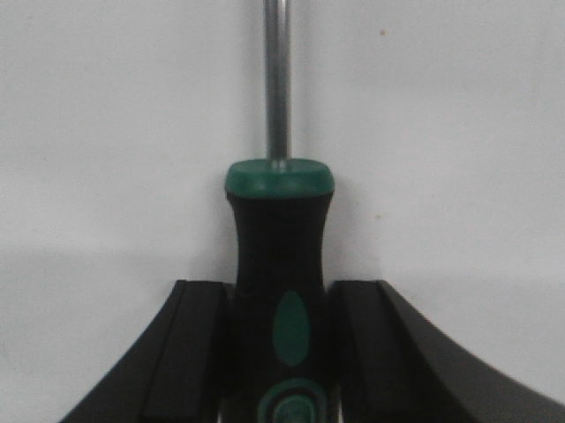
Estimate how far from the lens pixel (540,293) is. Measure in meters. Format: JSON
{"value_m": 0.124}
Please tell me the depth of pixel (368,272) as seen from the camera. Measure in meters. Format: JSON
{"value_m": 0.123}
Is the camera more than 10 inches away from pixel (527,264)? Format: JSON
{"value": false}
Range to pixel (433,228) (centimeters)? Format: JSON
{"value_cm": 12.1}
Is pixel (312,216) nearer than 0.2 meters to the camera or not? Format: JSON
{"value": true}
